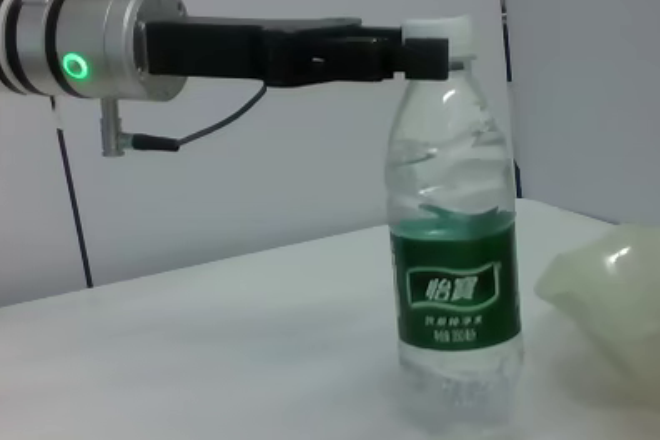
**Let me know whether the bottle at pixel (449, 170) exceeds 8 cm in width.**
No

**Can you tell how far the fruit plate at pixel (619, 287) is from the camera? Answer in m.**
About 0.597 m

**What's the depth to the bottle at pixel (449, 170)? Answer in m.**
About 0.452 m

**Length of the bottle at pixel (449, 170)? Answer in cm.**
About 19.7 cm

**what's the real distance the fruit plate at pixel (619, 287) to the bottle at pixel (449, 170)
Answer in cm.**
About 19.2 cm

